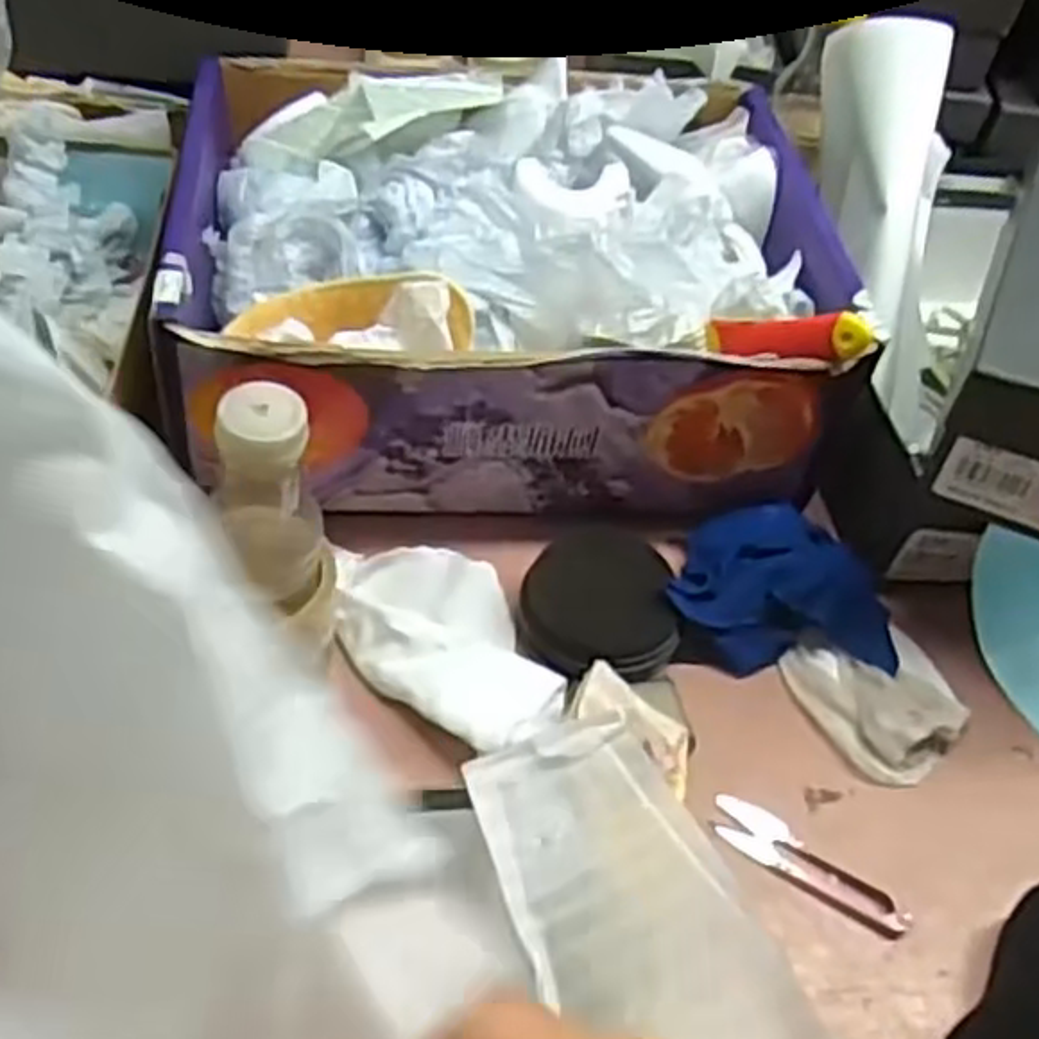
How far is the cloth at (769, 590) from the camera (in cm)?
67.4
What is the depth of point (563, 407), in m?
0.670
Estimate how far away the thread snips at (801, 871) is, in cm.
57.7
